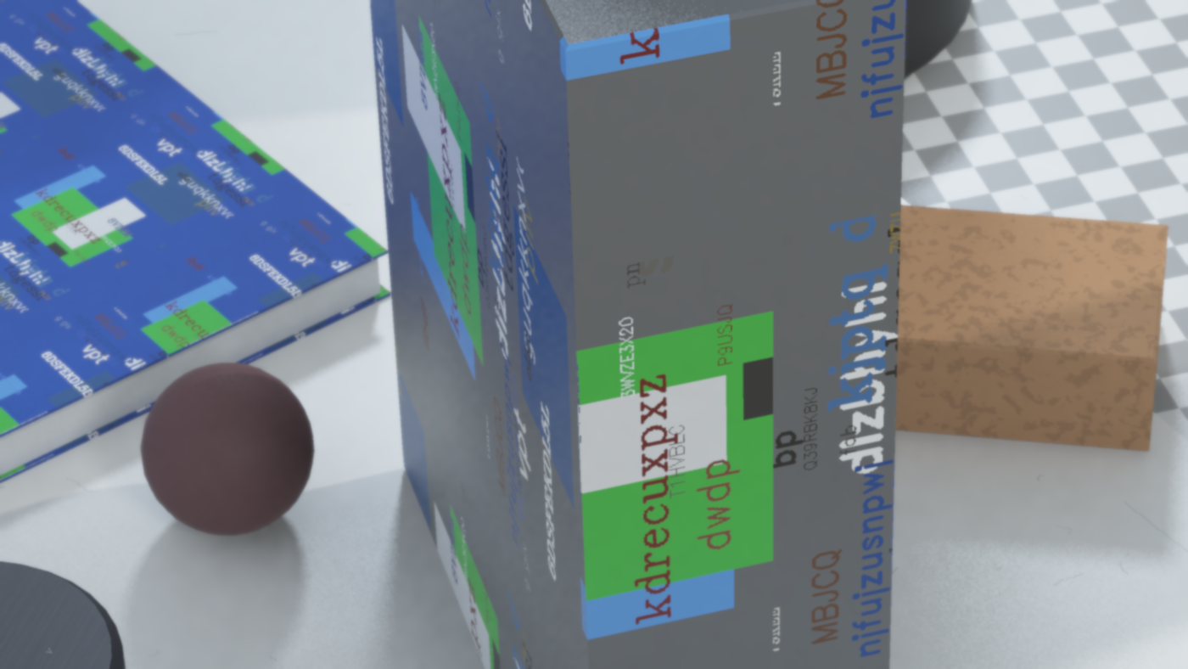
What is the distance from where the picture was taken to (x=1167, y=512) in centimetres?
94.5

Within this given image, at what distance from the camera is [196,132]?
1.05 metres

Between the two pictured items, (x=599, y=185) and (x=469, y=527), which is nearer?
(x=599, y=185)

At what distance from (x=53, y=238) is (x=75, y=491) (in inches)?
3.24

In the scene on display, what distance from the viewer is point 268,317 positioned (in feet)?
3.27

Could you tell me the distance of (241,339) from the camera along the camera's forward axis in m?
0.99

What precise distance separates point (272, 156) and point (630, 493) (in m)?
0.32

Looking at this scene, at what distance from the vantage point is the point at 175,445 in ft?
3.03

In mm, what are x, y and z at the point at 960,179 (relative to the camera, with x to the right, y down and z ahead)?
(94, -40, 1051)

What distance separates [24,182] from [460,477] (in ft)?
0.65

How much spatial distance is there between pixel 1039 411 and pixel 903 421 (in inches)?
1.29

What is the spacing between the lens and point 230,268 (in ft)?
3.29

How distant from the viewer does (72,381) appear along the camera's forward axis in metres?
0.97

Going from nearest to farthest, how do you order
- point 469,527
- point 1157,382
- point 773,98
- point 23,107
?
point 773,98 < point 469,527 < point 1157,382 < point 23,107

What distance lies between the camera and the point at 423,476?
0.94m

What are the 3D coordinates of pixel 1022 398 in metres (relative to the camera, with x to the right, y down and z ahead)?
(0.100, 0.015, 0.957)

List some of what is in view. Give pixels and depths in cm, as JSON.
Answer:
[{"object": "ball", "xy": [227, 448], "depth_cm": 92.1}]

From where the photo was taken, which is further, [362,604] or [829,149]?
[362,604]
